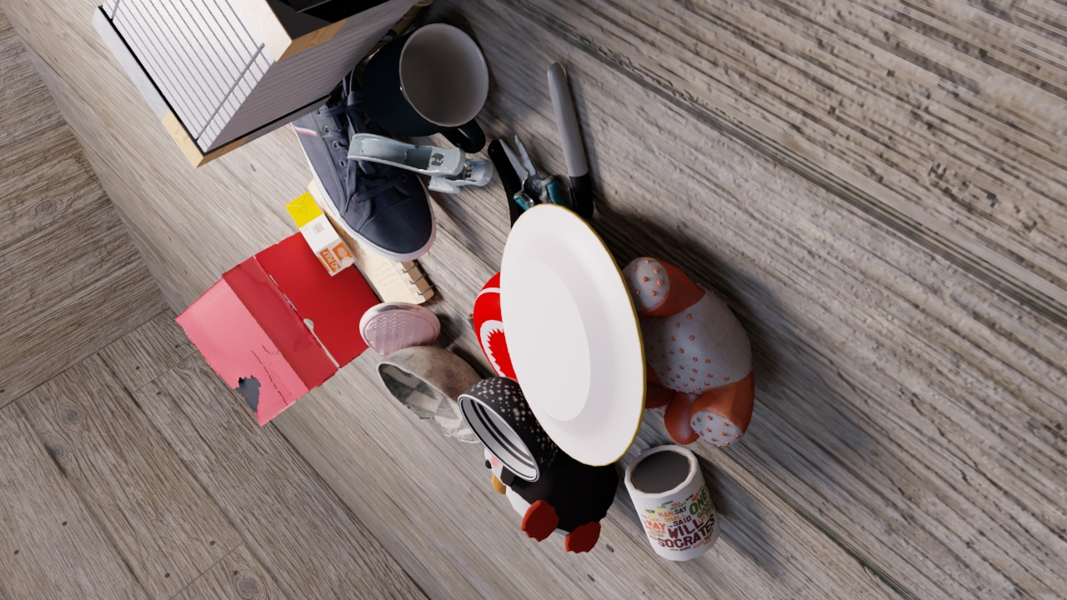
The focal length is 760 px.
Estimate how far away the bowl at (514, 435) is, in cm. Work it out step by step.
Opposite edges: (479, 381), (540, 478)
True size across the line of sight ≈ 12.2 cm
Apparent size = √((540 − 479)² + (478 − 381)²) = 115 px
Distance = focal length × true size ÷ apparent size = 760 × 12.2 ÷ 115 = 80.6 cm
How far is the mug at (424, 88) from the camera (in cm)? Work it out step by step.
Opposite edges: (456, 27), (457, 147)
True size across the line of sight ≈ 10.6 cm
Apparent size = √((457 − 456)² + (147 − 27)²) = 120 px
Distance = focal length × true size ÷ apparent size = 760 × 10.6 ÷ 120 = 67.1 cm
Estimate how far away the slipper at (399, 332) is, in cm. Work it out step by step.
Opposite edges: (361, 336), (437, 316)
True size across the line of sight ≈ 11.1 cm
Apparent size = √((437 − 361)² + (336 − 316)²) = 79 px
Distance = focal length × true size ÷ apparent size = 760 × 11.1 ÷ 79 = 106.8 cm
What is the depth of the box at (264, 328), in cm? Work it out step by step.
Opposite edges: (216, 374), (354, 267)
True size across the line of sight ≈ 26.2 cm
Apparent size = √((354 − 216)² + (374 − 267)²) = 175 px
Distance = focal length × true size ÷ apparent size = 760 × 26.2 ÷ 175 = 113.8 cm
